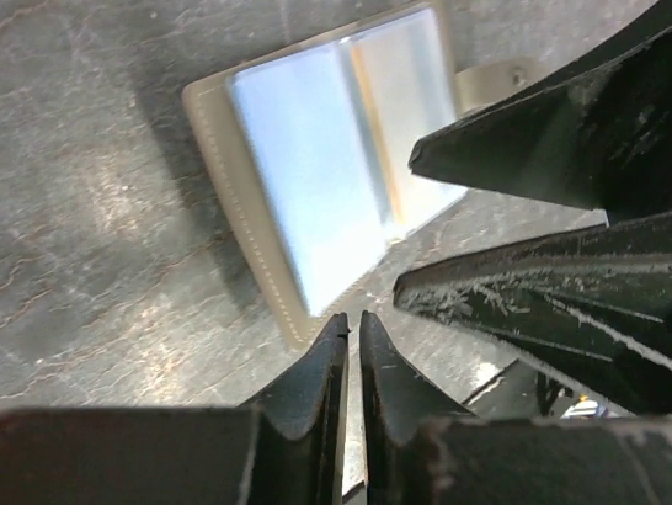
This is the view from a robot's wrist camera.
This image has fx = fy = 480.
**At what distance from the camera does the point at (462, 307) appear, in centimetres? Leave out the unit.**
12.7

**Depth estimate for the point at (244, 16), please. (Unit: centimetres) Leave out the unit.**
18.0

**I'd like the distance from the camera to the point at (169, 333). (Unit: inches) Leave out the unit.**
7.1

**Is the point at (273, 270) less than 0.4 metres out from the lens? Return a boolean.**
True

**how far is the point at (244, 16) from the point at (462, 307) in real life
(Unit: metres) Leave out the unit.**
0.132

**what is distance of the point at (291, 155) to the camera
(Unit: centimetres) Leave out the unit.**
18.8

